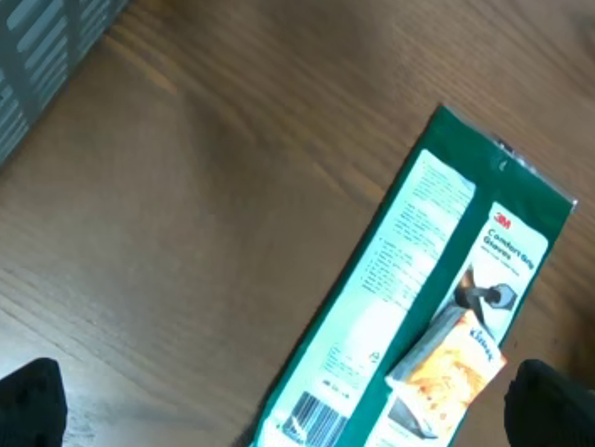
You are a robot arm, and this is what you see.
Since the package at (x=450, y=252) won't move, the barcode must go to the right in the image to meet it.
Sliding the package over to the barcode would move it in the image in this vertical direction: down.
